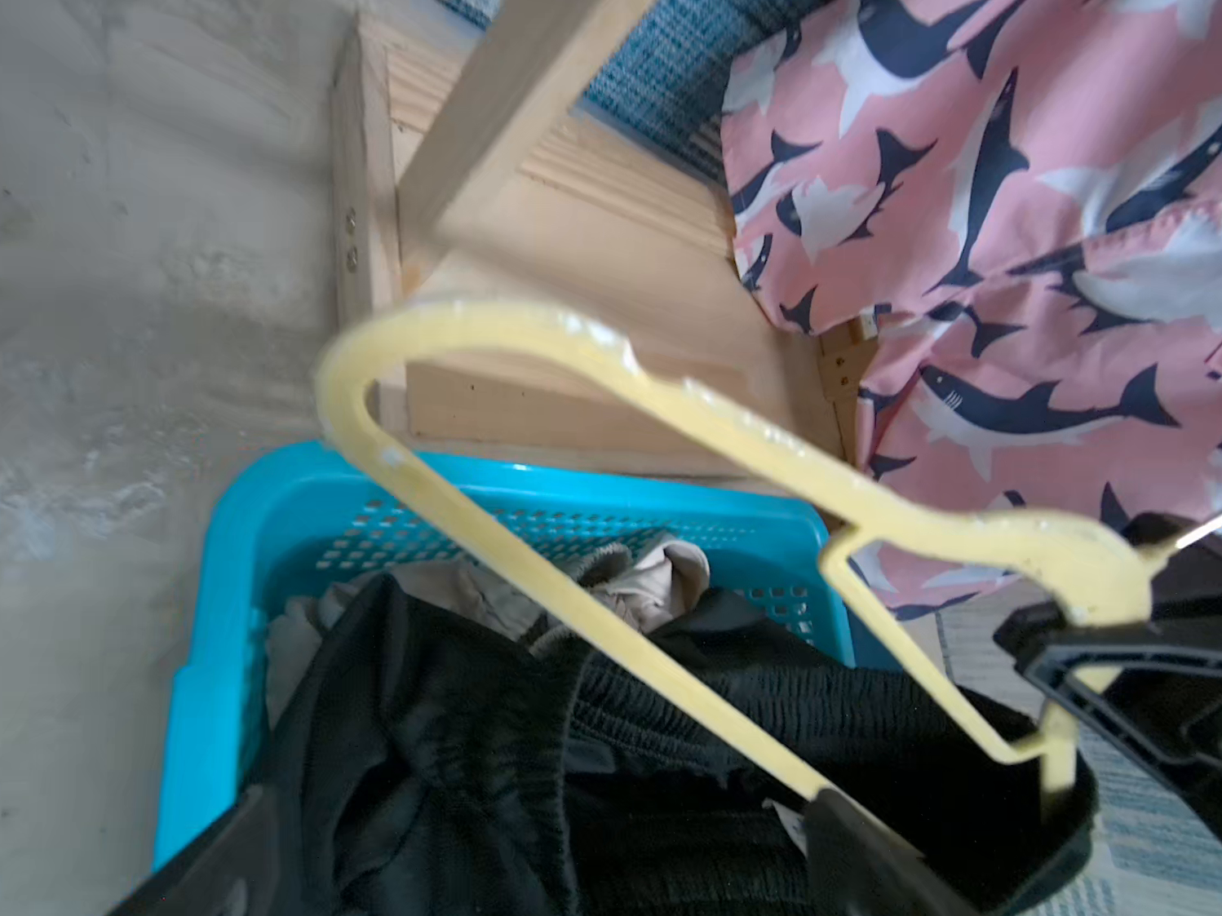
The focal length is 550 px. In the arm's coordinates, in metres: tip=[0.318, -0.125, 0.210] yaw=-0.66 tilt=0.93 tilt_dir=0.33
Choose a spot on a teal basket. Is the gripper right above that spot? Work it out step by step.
Teal basket: at (307, 525)
Going straight down, the gripper lands at: (350, 699)
Gap right in the image: about -0.020 m
Gap up in the image: about 0.054 m
Image right, in the arm's axes = (cos(yaw), sin(yaw)) = (cos(-0.66), sin(-0.66)) = (0.790, -0.613)
Image up, in the arm's axes = (-sin(yaw), cos(yaw)) = (0.613, 0.790)
Move = gap right * image right + gap up * image up = -0.020 * (0.790, -0.613) + 0.054 * (0.613, 0.790) = (0.017, 0.055) m
Goal = tip + move = (0.318, -0.125) + (0.017, 0.055) = (0.335, -0.070) m
Length of the move = sqrt(0.017^2 + 0.055^2) = 0.058 m
Lined up (within 0.02 m)? 0.058 >= 0.02, so no
